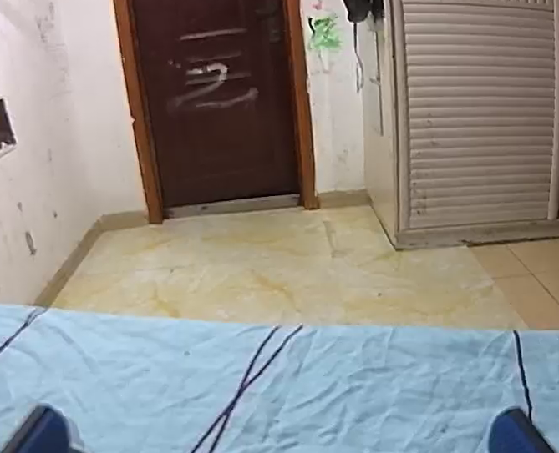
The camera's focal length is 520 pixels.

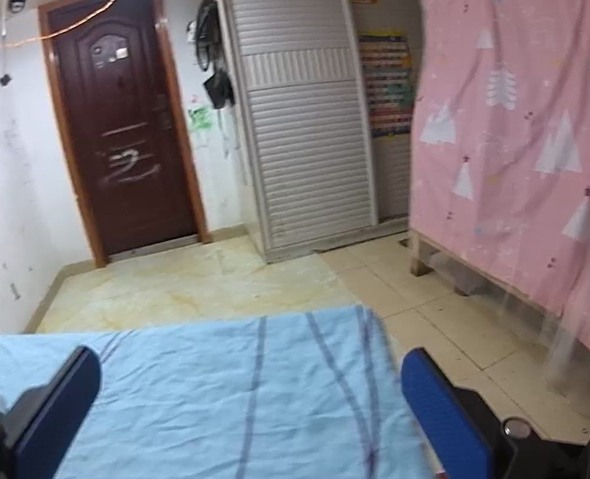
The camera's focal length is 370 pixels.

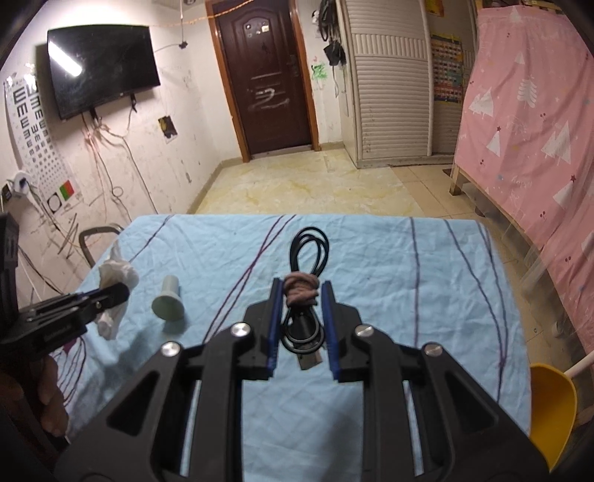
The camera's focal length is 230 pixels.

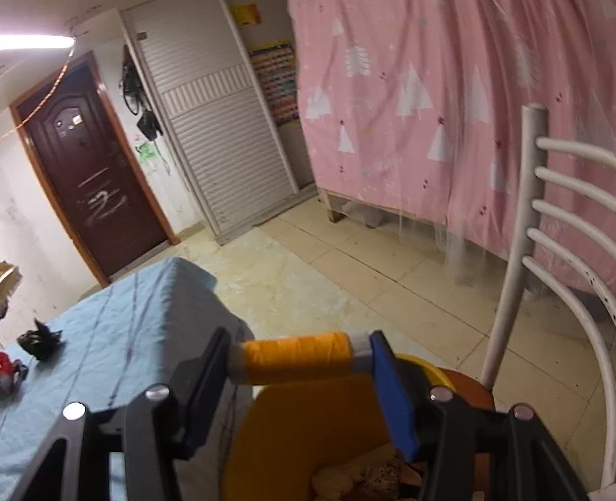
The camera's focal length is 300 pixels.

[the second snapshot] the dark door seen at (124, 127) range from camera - 2.3 m
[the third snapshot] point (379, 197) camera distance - 1.6 m
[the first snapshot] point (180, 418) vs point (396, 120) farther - Point (396, 120)
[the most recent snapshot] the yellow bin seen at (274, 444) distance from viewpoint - 0.3 m
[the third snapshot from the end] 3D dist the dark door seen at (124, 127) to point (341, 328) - 2.5 m
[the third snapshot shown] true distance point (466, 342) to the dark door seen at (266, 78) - 2.6 m
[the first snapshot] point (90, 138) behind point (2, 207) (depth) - 0.8 m
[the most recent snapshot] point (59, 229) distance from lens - 2.0 m
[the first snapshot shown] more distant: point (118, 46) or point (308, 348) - Point (118, 46)
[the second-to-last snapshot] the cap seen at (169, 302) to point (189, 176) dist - 1.9 m
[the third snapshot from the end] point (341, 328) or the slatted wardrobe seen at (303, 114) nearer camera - Point (341, 328)
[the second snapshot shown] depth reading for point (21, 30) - 1.7 m
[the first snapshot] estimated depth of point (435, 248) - 2.1 m
